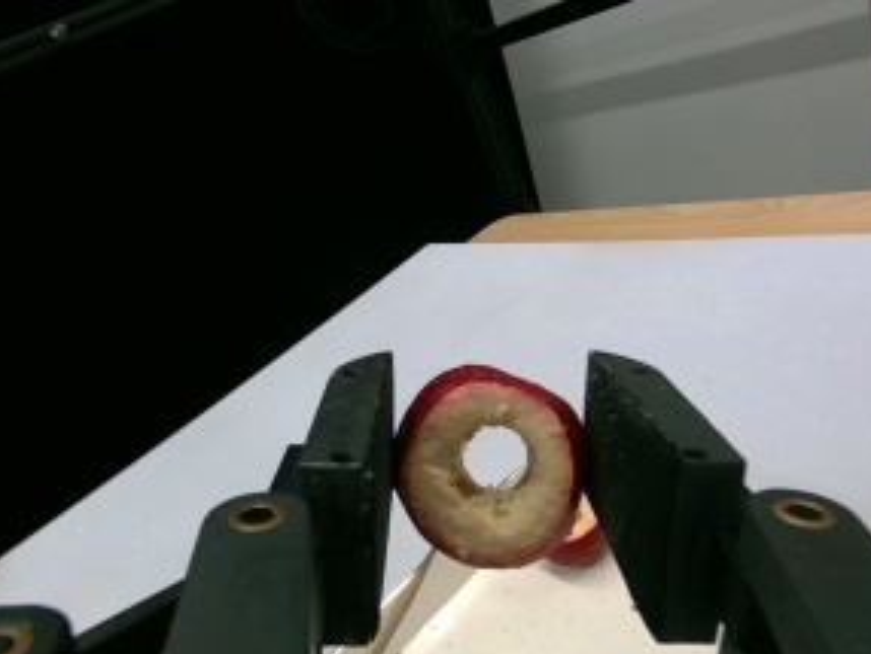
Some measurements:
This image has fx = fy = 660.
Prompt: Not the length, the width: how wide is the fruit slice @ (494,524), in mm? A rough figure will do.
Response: 23mm

